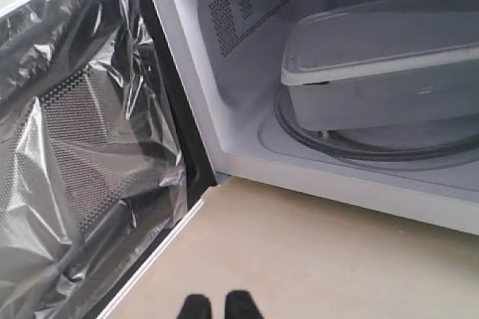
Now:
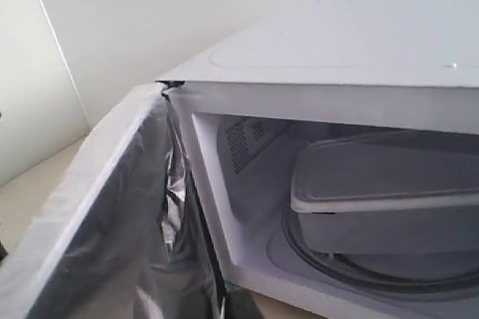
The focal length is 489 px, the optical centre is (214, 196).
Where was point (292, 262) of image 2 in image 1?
[285, 145]
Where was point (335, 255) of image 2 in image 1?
[329, 133]
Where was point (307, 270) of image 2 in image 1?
[301, 151]
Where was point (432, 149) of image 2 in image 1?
[436, 9]
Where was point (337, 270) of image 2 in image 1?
[332, 147]
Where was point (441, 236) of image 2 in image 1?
[444, 99]
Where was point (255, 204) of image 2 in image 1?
[246, 89]
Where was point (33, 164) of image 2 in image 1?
hidden
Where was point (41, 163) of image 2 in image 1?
hidden
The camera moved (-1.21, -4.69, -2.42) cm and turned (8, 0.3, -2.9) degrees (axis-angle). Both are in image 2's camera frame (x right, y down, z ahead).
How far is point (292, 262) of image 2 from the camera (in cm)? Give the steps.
Same point in image 1: (285, 145)
Lens distortion: small
Corrected for the turn = (285, 145) rotated by (-8, -0.3, 2.9) degrees = (283, 217)
Disparity in y = 217 - 262 = -45 px
Pixels from centre = 217 - 196 = 21 px
Depth = (focal length · move down - pixels from centre · move ahead) / disparity = (489 · (-4.69) - 21 · (-2.42)) / (-45) = (-2293.41 - (-50.82)) / (-45) = -2242.59 / (-45) = 49.8 cm
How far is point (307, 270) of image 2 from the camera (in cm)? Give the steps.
Same point in image 1: (301, 151)
Lens distortion: small
Corrected for the turn = (301, 151) rotated by (-8, -0.3, 2.9) degrees = (299, 224)
Disparity in y = 224 - 270 = -46 px
Pixels from centre = 224 - 196 = 28 px
Depth = (focal length · move down - pixels from centre · move ahead) / disparity = (489 · (-4.69) - 28 · (-2.42)) / (-46) = (-2293.41 - (-67.76)) / (-46) = -2225.65 / (-46) = 48.4 cm
